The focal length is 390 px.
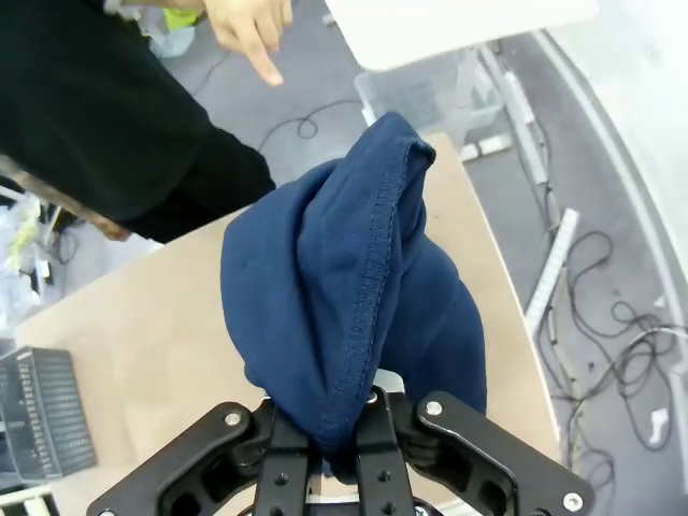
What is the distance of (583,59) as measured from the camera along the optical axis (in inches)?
53.06

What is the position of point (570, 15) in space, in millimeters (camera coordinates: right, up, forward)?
(491, 545, 622)

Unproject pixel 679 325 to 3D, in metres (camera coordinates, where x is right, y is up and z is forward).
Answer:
(1.417, -0.247, 1.201)

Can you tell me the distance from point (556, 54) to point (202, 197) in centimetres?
171.5

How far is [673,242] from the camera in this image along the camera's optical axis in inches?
47.03

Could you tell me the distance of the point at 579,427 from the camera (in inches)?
49.94

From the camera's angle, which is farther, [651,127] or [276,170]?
[276,170]

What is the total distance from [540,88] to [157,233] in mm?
1652

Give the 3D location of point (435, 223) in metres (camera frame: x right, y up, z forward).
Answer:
(0.149, 0.071, 0.622)

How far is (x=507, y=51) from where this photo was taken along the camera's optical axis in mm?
1554

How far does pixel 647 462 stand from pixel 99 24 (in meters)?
2.199

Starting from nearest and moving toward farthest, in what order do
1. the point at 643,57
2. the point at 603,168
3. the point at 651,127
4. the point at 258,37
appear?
the point at 258,37, the point at 643,57, the point at 651,127, the point at 603,168

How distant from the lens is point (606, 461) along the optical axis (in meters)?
1.207

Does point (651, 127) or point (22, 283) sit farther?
point (22, 283)

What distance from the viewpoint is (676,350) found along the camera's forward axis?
3.940 feet

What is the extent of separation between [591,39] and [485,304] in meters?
1.440

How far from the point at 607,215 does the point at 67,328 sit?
6.202ft

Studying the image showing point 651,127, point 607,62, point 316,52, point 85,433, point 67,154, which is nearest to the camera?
point 67,154

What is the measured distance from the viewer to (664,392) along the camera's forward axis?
118.8cm

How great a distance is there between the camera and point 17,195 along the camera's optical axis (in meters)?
1.941

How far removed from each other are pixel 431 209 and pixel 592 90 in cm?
142.1

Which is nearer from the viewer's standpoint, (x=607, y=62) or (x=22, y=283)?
(x=607, y=62)

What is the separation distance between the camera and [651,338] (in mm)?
1244
